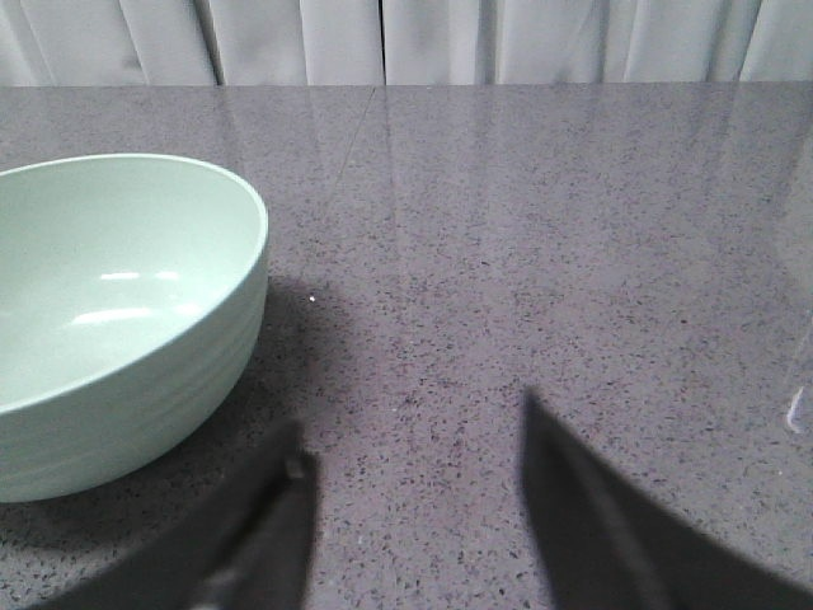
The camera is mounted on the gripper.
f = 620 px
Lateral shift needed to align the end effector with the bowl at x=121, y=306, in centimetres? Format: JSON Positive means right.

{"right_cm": -17}

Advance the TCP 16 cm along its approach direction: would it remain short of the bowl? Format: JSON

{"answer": true}

